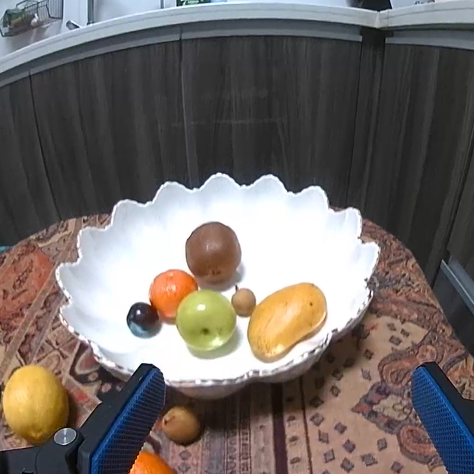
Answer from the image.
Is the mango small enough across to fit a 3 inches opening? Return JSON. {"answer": true}
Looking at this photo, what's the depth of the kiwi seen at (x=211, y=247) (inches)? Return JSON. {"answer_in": 11.9}
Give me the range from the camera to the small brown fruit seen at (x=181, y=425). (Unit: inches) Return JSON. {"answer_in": 7.7}
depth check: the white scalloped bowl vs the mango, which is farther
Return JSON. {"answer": "white scalloped bowl"}
